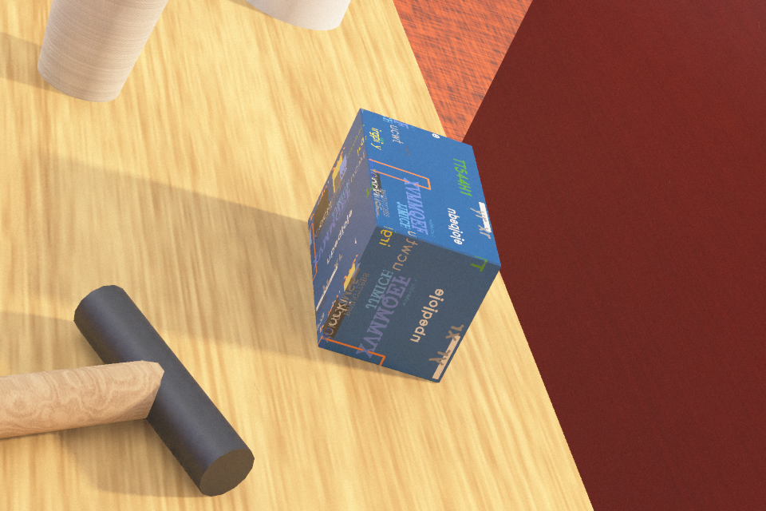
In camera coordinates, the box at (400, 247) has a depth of 86.1 cm.
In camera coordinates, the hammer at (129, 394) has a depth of 76.0 cm.
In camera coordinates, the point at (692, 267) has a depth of 153.2 cm.
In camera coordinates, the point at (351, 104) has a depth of 113.5 cm.
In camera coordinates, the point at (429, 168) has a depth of 92.6 cm.
